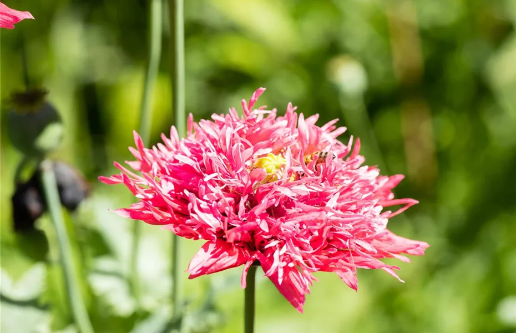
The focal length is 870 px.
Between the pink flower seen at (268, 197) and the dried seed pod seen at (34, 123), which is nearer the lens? The pink flower
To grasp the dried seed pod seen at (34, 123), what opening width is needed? Around 2.6 cm
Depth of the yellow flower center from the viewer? Around 30.8 cm
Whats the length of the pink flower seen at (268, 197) Around 10.7 cm
